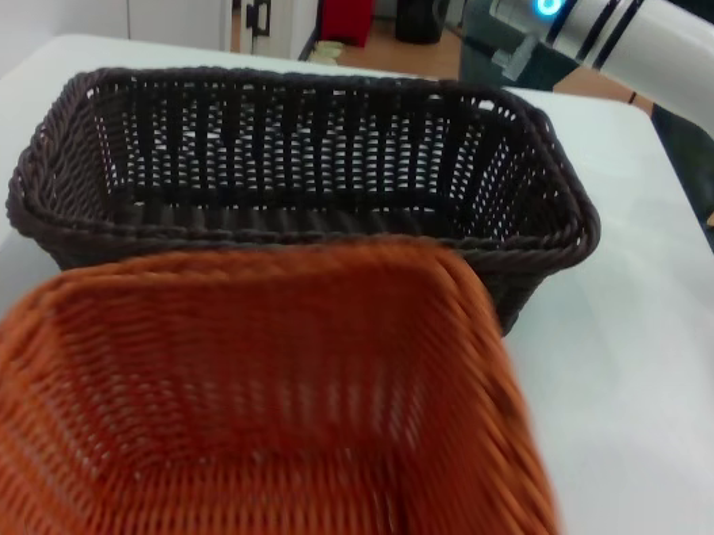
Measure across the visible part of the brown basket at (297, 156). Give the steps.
Physical size ≈ 28.8 cm
Opposite edges: (29, 142), (599, 224)
Size in the image = √((599 − 29)² + (224 − 142)²) = 576 px
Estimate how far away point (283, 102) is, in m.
0.531
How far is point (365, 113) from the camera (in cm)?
53.4
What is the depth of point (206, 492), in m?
0.363
